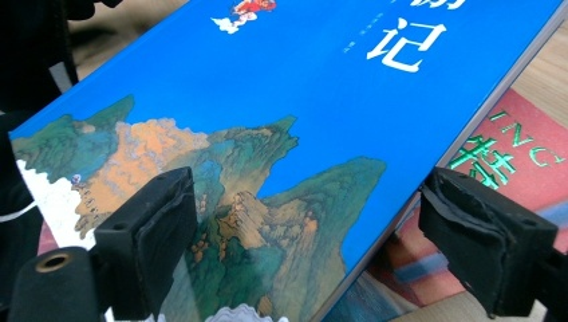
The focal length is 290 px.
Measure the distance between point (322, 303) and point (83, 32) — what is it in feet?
1.521

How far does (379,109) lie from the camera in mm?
109

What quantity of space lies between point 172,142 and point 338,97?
0.249 ft

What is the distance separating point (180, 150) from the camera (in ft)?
0.412

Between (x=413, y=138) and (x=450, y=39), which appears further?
(x=450, y=39)

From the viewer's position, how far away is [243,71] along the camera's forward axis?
0.512ft

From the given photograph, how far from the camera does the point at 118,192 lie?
0.386ft

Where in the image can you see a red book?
[529,150]

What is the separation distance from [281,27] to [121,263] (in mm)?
153

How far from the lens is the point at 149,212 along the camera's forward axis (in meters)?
0.068

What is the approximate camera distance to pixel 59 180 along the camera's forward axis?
0.133m

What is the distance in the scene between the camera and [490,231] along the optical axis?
0.214ft

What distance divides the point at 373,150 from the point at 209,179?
0.060m

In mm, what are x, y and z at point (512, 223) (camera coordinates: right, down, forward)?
(49, 13, 62)

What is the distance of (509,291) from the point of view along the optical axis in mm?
63

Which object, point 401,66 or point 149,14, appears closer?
point 401,66

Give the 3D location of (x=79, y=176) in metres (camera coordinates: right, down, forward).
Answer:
(-0.092, 0.007, 0.131)

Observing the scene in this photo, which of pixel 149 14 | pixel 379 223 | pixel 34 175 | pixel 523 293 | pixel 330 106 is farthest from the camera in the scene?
pixel 149 14
